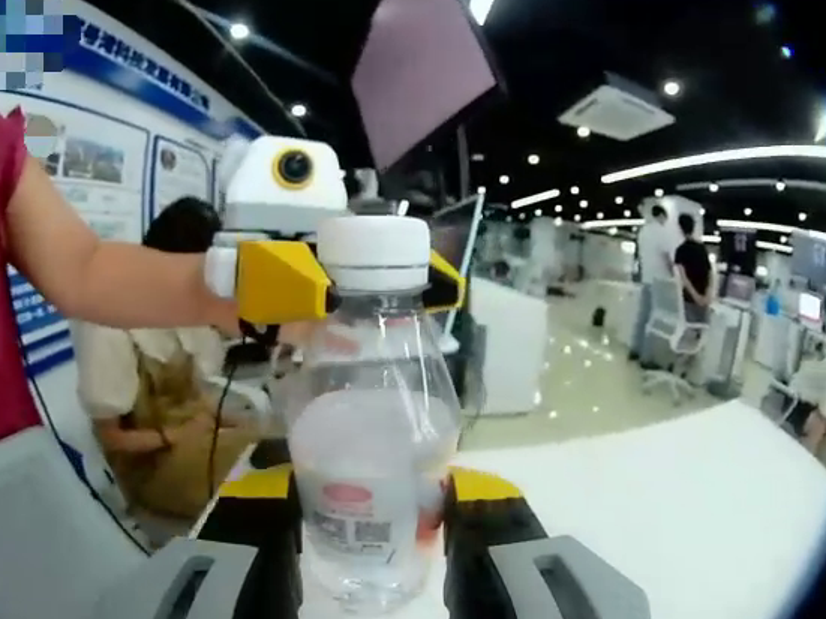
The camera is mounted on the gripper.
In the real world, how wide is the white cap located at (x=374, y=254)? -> 1.8 centimeters
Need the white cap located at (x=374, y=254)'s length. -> 3.0 centimeters
